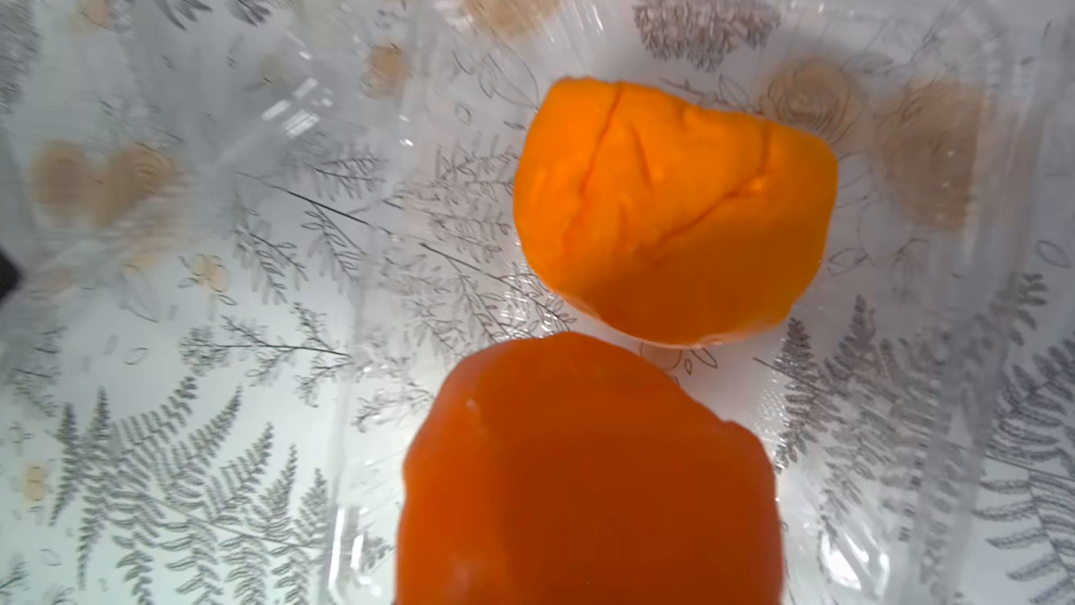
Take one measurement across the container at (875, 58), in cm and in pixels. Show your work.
Physical size ≈ 19.8 cm
Edge pixels: (370, 264), (1003, 352)
Apparent size = √((1003 - 370)² + (352 - 264)²) = 639 px
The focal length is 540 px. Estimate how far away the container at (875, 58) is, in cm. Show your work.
Depth = focal length · physical size / apparent size = 540 · 19.8 / 639 = 16.7 cm
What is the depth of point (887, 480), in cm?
15.6
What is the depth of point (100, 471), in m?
0.219
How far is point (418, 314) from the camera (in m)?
0.188
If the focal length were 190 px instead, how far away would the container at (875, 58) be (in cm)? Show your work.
Depth = focal length · physical size / apparent size = 190 · 19.8 / 639 = 5.9 cm
